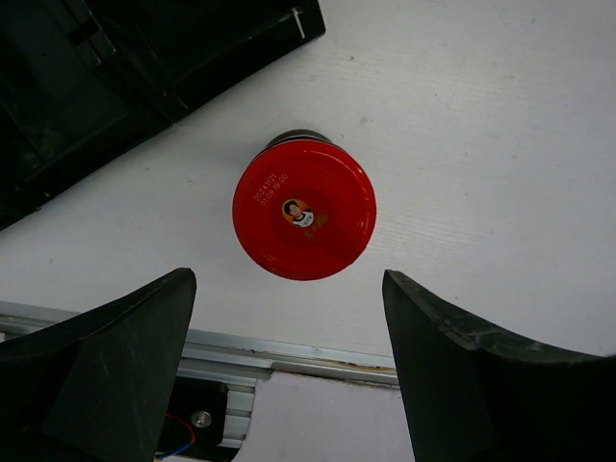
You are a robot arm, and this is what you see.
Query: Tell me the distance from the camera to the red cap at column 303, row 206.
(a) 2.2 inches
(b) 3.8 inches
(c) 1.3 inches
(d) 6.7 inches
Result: (d)
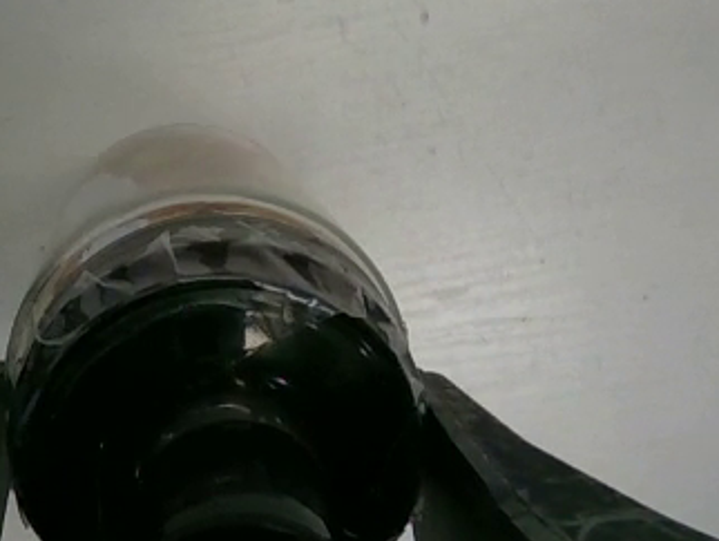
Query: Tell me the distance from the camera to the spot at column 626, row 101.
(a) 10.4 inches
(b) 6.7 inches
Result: (a)
